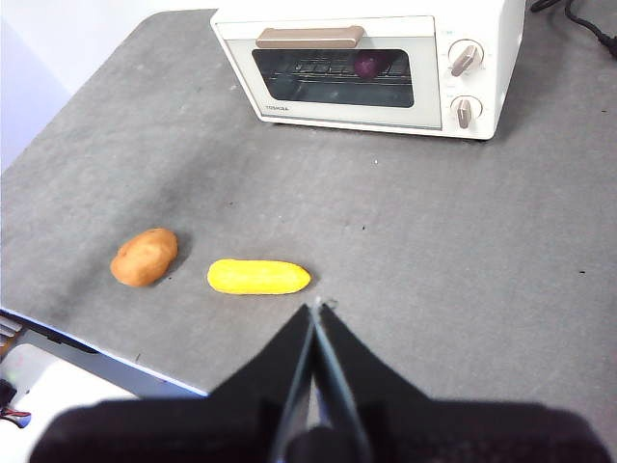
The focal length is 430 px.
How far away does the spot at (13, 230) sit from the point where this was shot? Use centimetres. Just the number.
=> 76.4
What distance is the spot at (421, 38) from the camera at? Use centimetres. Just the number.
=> 47.4
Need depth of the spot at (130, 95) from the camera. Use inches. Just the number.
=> 35.7
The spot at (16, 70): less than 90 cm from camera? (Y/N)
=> N
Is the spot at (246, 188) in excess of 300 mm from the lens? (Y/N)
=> Y
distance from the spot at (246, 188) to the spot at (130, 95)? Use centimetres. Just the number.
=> 42.4
